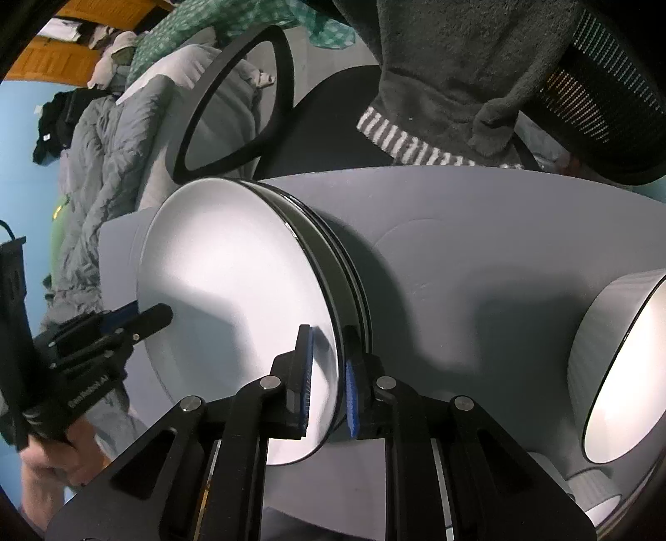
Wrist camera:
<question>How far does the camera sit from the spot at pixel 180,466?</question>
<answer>40 millimetres.</answer>
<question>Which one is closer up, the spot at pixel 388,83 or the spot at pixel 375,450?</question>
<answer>The closer one is the spot at pixel 375,450.</answer>
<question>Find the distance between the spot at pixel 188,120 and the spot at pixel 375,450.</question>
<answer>I get 427 millimetres.</answer>
